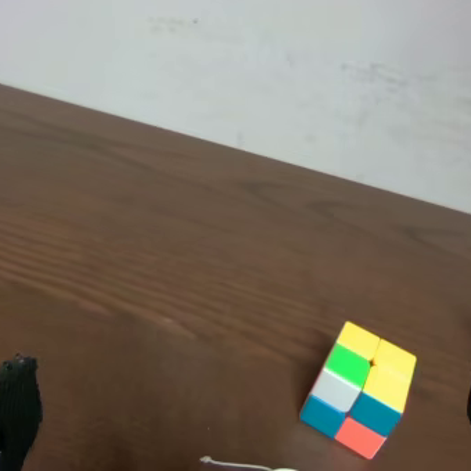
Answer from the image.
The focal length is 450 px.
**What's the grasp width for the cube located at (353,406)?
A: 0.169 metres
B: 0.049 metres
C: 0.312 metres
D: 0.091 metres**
B

